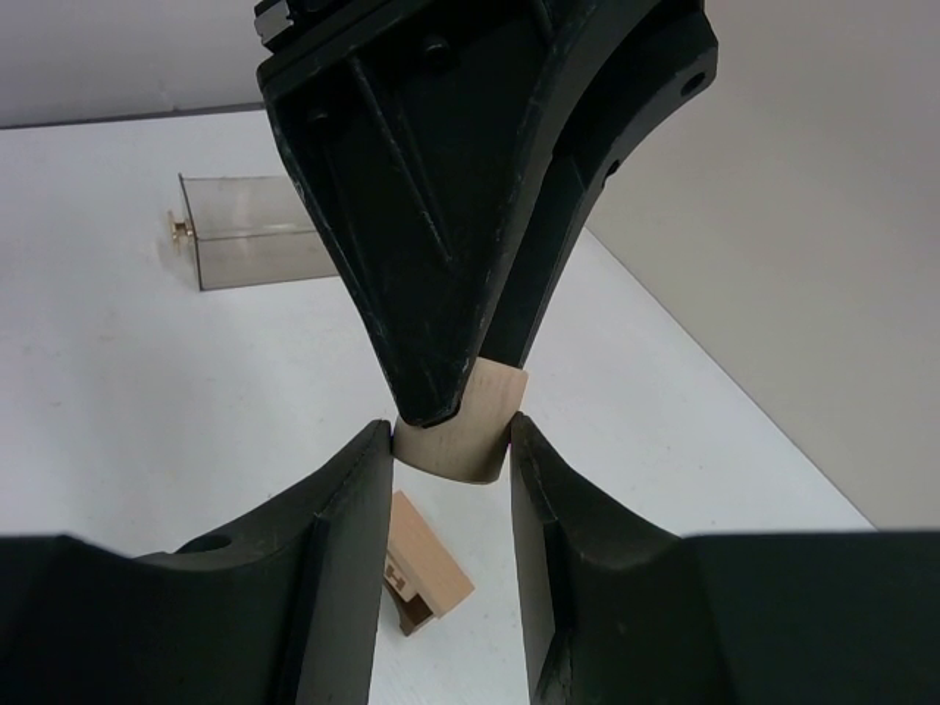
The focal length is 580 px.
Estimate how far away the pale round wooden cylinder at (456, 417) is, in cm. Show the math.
True size: about 2.6 cm
Endpoints: (439, 474), (472, 368)
Size in pixels = sqrt((472 - 439)^2 + (474 - 368)^2) = 111 px
Depth = focal length * true size / size in pixels = 580 * 2.6 / 111 = 13.6 cm
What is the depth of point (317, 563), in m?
0.075
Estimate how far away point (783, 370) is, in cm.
58.4
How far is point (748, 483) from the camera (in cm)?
54.5
